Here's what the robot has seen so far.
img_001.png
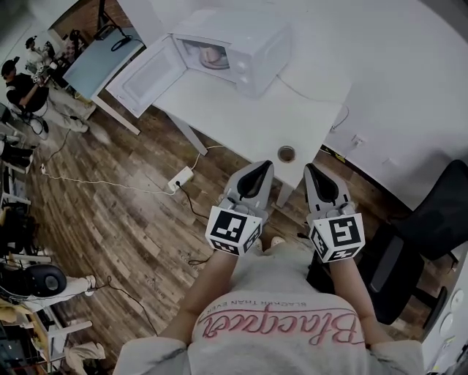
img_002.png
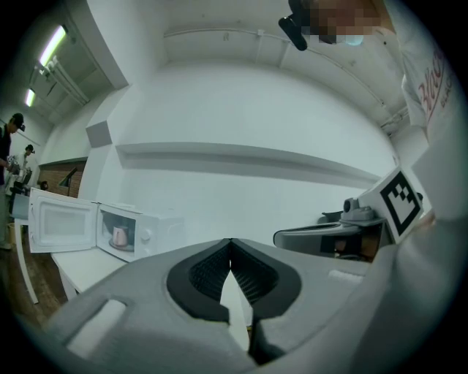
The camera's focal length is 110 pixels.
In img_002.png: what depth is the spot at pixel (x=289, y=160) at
~32 inches
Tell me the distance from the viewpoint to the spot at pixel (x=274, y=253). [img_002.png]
~3 inches
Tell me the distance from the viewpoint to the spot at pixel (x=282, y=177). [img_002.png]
~33 inches
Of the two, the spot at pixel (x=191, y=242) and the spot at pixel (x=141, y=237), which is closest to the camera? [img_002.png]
the spot at pixel (x=141, y=237)
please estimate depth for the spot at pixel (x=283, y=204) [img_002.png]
~31 inches
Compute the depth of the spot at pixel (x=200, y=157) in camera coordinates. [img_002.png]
~32 inches
